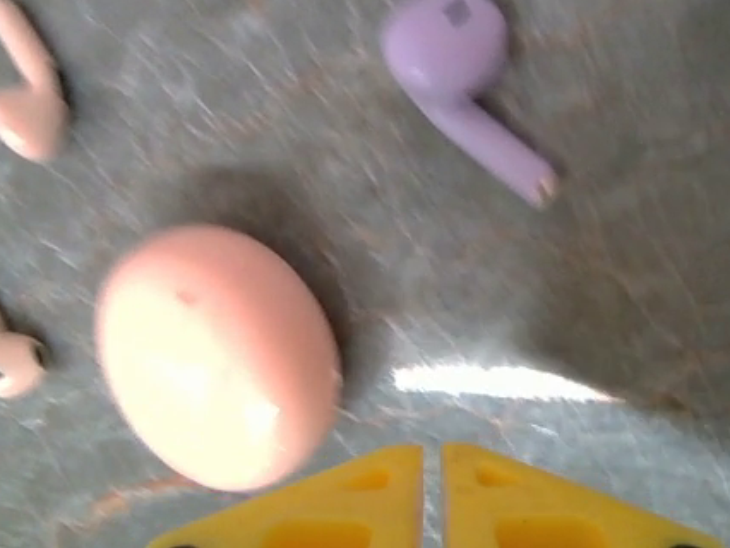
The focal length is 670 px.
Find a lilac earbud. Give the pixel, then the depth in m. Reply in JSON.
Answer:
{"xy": [458, 72], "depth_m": 0.085}

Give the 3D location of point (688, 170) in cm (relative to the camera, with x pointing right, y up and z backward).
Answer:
(4.2, 1.3, -8.3)

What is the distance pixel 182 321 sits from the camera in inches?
4.51

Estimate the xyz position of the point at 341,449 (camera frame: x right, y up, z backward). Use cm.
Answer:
(-0.4, -3.4, -13.5)

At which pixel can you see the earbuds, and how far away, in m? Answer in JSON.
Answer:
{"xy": [21, 89], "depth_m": 0.137}

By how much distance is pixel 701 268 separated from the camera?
0.284 ft

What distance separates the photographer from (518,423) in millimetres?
111

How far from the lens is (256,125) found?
0.118 meters

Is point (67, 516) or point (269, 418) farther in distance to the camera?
point (67, 516)

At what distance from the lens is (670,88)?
0.265 feet

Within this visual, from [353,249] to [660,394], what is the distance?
5.4 cm

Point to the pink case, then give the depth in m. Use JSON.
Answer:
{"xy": [218, 355], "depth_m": 0.113}

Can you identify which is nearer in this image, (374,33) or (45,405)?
(374,33)

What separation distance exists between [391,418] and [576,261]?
0.049 m

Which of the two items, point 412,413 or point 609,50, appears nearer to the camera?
point 609,50

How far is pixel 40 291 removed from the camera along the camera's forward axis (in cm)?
17.2

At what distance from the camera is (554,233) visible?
3.79 inches

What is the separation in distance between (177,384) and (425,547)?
0.057 metres

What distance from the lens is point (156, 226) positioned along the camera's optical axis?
5.57 inches
